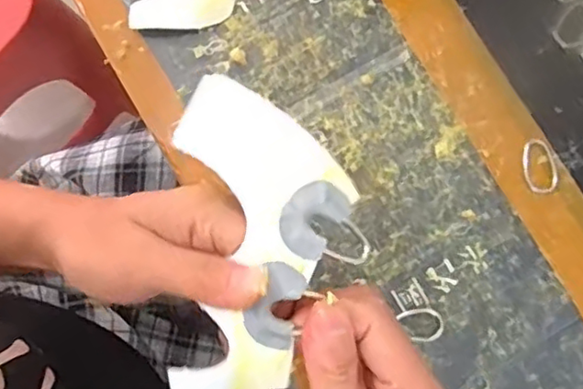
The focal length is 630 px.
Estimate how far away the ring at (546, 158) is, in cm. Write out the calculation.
Opposite edges: (534, 138), (543, 195)
True size ~ 3.5 cm
Size in the image = sqrt((543 - 534)**2 + (195 - 138)**2) = 58 px
Distance = focal length * true size / size in the image = 630 * 3.5 / 58 = 38.0 cm
